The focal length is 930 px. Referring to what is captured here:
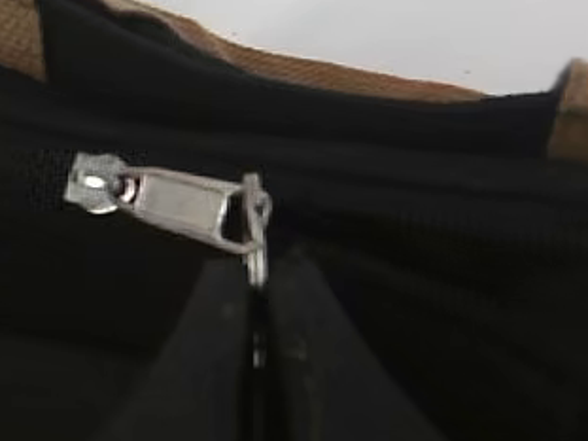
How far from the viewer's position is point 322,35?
0.36 m

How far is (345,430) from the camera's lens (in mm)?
82

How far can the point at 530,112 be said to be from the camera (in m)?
0.13

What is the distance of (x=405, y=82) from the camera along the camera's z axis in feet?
1.11

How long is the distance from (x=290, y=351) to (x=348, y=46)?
27.6 centimetres

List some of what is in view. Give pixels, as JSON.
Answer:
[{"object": "zipper", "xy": [165, 201]}]

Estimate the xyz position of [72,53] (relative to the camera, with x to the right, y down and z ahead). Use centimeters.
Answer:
(-4.1, -3.0, 16.7)

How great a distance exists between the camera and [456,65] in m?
0.35

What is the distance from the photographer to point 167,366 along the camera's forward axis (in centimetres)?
9.2

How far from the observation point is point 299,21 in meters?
0.36

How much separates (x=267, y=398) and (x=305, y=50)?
26.5 centimetres

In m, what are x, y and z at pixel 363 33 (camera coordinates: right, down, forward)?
(0.027, -0.073, 0.359)

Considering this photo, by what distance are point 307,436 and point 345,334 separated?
0.74 inches

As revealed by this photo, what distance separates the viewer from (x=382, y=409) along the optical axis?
85 mm
